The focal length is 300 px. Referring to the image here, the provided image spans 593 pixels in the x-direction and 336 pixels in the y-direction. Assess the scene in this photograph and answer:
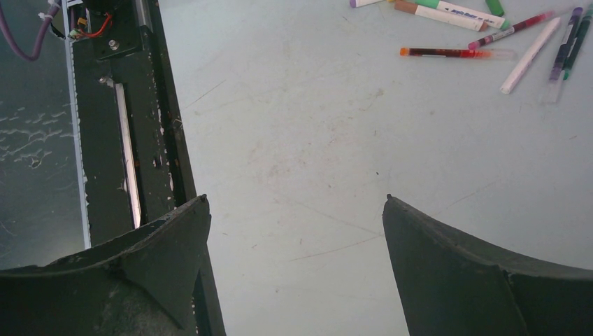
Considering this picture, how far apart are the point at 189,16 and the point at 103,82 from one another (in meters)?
0.159

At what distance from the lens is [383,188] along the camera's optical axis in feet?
1.208

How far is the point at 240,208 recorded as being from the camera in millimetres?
380

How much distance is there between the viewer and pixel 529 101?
14.71 inches

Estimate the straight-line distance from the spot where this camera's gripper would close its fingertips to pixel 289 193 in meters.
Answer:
0.230

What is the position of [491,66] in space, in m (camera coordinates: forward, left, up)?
(0.388, -0.250, 0.132)

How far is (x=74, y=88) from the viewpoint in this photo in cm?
43.6

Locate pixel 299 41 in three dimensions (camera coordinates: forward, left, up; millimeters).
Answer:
(423, -1, 178)

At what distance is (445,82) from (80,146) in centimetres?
50.1

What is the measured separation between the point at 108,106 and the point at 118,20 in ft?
0.449

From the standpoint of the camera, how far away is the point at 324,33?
42.2 cm

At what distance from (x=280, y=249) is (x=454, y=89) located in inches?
11.83

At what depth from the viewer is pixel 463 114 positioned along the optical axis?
37.9 cm

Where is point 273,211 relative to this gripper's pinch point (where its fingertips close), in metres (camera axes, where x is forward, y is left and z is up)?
(0.226, 0.031, -0.036)

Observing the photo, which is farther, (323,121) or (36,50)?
(36,50)

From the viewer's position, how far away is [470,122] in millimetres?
375

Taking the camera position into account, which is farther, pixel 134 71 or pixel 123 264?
pixel 134 71

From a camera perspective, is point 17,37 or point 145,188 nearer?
point 145,188

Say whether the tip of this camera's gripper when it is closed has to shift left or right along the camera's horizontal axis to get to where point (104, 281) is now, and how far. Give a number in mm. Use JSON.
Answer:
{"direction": "left", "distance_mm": 42}

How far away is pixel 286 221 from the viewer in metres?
0.371

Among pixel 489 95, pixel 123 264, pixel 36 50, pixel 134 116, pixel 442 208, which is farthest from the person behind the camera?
pixel 36 50

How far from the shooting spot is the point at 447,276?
0.275ft

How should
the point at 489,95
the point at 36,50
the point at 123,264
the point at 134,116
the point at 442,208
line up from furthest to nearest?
1. the point at 36,50
2. the point at 134,116
3. the point at 489,95
4. the point at 442,208
5. the point at 123,264

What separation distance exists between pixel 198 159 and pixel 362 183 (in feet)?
0.705

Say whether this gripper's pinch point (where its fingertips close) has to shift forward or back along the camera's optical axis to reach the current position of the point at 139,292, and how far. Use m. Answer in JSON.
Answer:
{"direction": "back", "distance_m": 0.069}

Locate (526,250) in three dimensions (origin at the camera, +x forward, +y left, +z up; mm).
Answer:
(338, -257, -93)

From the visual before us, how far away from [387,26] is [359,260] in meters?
0.314
